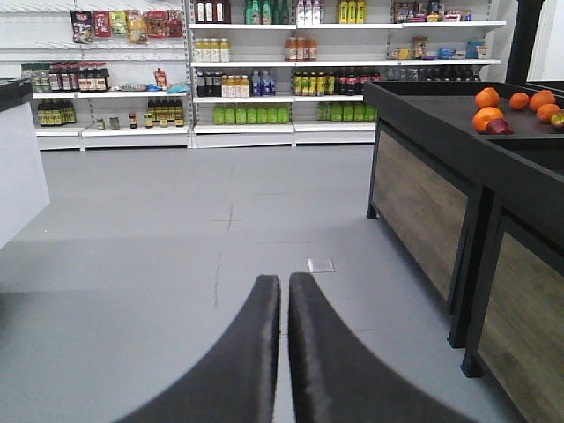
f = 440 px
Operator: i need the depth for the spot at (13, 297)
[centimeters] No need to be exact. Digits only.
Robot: 182
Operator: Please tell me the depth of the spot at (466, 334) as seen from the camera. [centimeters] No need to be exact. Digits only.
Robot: 148
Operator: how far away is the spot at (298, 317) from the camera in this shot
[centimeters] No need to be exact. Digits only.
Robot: 9
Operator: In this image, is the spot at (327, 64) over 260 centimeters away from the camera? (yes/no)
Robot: yes
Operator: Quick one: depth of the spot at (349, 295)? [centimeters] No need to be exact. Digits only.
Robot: 182
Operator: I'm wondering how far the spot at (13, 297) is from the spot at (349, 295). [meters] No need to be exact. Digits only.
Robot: 1.39
